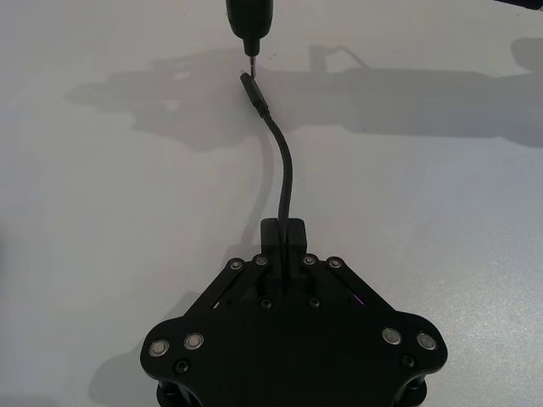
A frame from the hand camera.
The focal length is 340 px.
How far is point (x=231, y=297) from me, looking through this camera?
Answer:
Seen from the camera, point (x=231, y=297) lies at a depth of 12.5cm.
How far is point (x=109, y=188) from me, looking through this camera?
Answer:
Seen from the camera, point (x=109, y=188) lies at a depth of 17.6cm.
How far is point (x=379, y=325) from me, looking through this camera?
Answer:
Seen from the camera, point (x=379, y=325) lies at a depth of 10.2cm.
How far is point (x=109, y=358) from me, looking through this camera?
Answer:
Seen from the camera, point (x=109, y=358) lies at a depth of 12.9cm.
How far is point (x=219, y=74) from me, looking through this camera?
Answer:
Seen from the camera, point (x=219, y=74) lies at a depth of 23.5cm.
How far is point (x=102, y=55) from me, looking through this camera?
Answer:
Seen from the camera, point (x=102, y=55) lies at a depth of 24.0cm.
